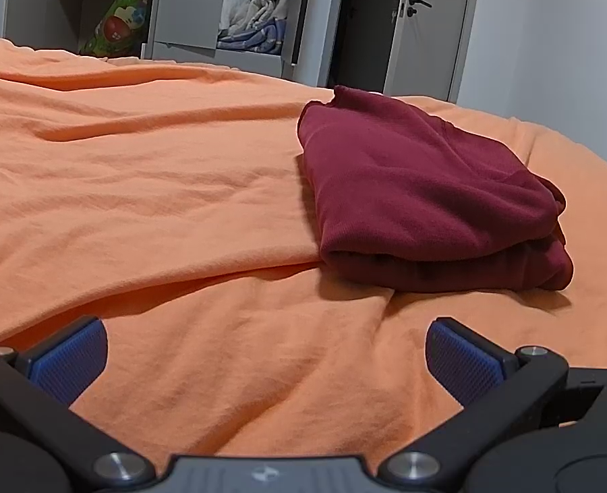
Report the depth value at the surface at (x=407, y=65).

2.627 m

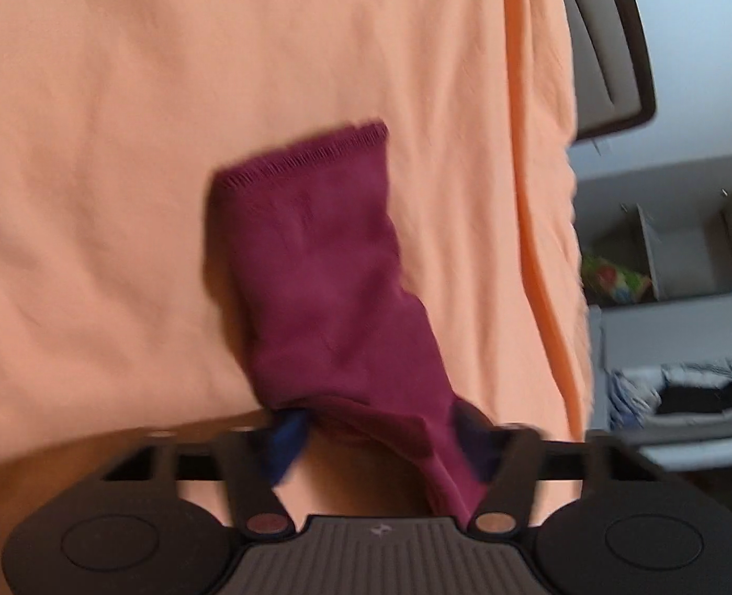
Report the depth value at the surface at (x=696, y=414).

1.914 m

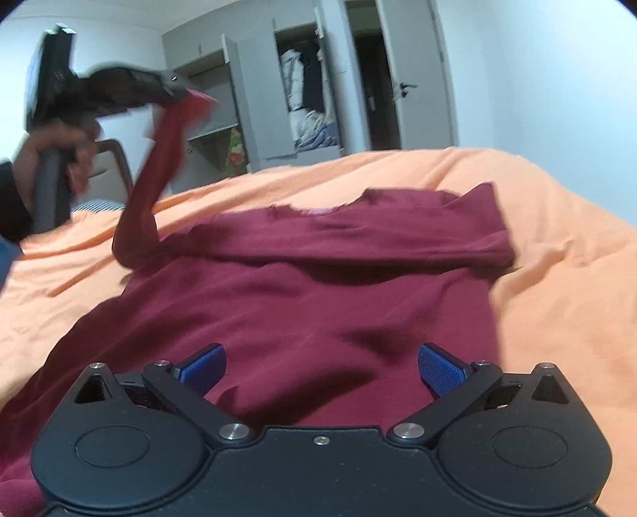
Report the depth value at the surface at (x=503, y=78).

1.785 m

